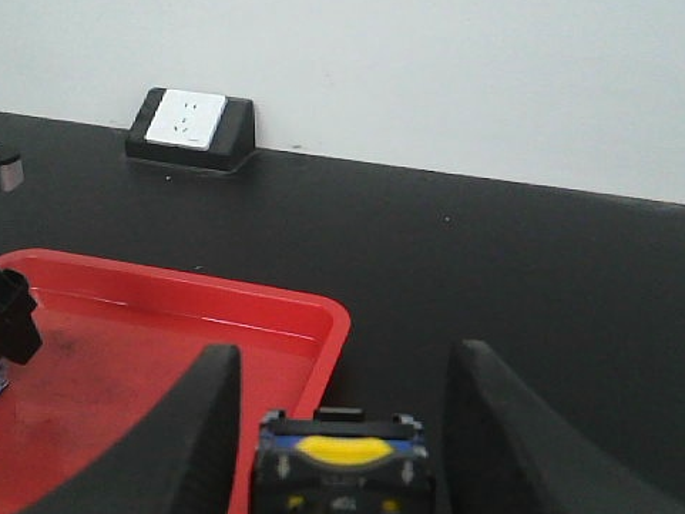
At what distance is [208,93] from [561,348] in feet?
1.910

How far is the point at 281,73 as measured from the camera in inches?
35.58

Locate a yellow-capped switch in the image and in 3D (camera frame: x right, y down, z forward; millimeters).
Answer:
(343, 470), at (0, 36, 123)

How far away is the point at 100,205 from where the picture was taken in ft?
2.631

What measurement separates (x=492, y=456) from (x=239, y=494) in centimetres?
39.4

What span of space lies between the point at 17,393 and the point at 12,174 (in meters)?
0.175

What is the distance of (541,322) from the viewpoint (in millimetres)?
637

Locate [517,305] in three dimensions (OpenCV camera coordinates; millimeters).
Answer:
(163, 45, 659)

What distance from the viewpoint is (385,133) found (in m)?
0.909

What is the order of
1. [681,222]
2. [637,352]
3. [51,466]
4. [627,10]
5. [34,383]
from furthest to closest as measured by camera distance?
[681,222] > [627,10] > [637,352] > [34,383] > [51,466]

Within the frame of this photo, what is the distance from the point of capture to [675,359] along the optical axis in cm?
60.0

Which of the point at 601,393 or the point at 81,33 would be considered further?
the point at 81,33

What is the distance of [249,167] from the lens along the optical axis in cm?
90.7

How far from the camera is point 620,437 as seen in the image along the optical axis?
521mm

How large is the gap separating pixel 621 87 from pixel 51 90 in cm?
76.8

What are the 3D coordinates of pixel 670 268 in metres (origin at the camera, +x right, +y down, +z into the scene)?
(0.335, 0.011, 0.726)

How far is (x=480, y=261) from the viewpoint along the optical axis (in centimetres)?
72.4

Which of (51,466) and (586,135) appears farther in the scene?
(586,135)
